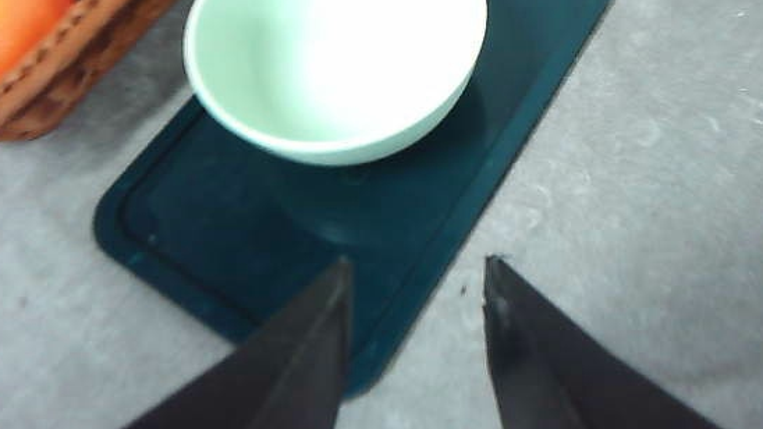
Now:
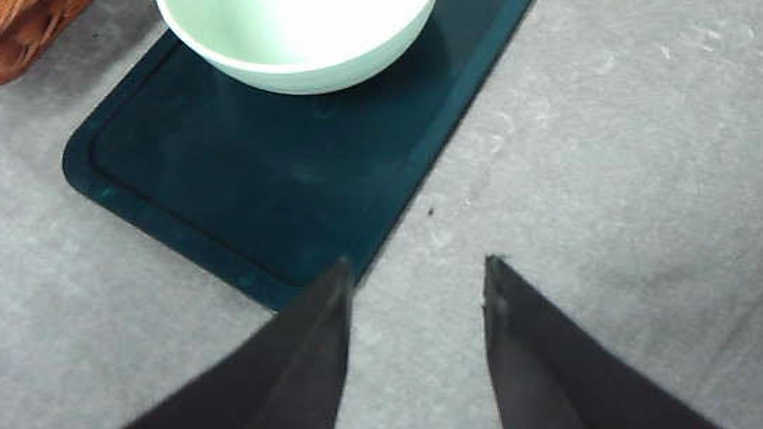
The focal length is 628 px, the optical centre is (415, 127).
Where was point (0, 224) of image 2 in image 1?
[30, 286]
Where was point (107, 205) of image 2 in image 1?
[136, 270]
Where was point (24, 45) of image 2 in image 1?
[57, 101]
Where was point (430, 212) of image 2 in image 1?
[463, 290]
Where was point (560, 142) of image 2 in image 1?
[600, 220]
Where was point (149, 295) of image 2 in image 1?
[174, 369]
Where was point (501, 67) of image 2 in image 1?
[539, 135]
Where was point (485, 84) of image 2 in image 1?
[522, 152]
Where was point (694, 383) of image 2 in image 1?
out of view
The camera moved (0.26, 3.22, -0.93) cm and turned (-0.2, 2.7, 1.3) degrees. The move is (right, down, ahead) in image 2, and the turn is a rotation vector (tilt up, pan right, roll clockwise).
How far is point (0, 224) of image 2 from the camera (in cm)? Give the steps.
In image 1: (30, 286)
Lens distortion: small
Corrected for the turn = (30, 286) rotated by (0.2, -2.7, -1.3) degrees = (-8, 298)
Parallax in y = 298 - 224 = 74 px
Pixels from centre = 298 - 127 = 171 px
Depth = (focal length * move down - pixels from centre * move ahead) / parallax = (628 * 3.22 - 171 * (-0.93)) / 74 = (2022.16 - (-159.03)) / 74 = 2181.19 / 74 = 29.5 cm
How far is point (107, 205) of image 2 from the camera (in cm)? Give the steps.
In image 1: (136, 270)
Lens distortion: small
Corrected for the turn = (136, 270) rotated by (0.2, -2.7, -1.3) degrees = (103, 278)
Parallax in y = 278 - 205 = 73 px
Pixels from centre = 278 - 127 = 151 px
Depth = (focal length * move down - pixels from centre * move ahead) / parallax = (628 * 3.22 - 151 * (-0.93)) / 73 = (2022.16 - (-140.43)) / 73 = 2162.59 / 73 = 29.6 cm
